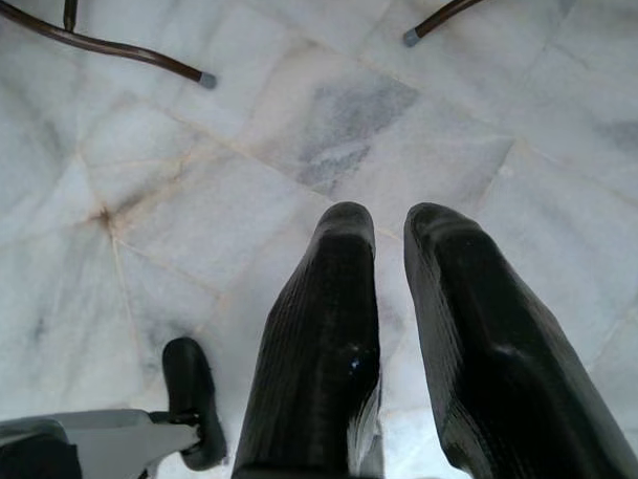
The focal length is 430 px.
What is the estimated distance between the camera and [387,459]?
25.87 inches

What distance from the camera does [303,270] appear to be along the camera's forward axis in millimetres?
72

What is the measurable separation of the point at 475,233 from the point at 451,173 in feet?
2.289

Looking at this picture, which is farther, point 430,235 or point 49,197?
point 49,197

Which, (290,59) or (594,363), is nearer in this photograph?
(594,363)

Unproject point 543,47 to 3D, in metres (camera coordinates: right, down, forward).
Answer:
(0.422, -0.361, 0.787)

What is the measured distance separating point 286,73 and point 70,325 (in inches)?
23.46

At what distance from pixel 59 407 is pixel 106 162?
0.434 metres

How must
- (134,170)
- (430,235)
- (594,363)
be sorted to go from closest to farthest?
1. (430,235)
2. (594,363)
3. (134,170)

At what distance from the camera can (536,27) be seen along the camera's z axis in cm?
79.9

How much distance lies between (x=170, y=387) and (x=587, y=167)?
0.775 meters

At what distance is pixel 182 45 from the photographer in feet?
2.755

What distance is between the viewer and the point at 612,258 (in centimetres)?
69.2

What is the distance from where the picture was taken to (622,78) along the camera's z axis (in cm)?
77.2

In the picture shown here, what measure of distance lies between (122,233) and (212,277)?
190 millimetres

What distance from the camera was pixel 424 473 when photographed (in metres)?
0.649

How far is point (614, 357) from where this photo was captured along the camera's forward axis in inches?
26.22

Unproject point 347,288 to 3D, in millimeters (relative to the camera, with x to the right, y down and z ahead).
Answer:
(4, 7, 65)

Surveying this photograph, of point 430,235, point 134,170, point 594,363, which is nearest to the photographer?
point 430,235

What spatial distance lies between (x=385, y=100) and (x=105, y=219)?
1.819 feet

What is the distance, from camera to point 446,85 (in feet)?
2.522

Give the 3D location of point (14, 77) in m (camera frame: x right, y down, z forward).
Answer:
(-0.632, -0.337, 0.878)
